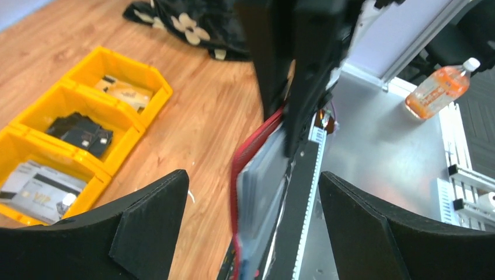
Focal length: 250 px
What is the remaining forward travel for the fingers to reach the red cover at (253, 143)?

~0.8 cm.

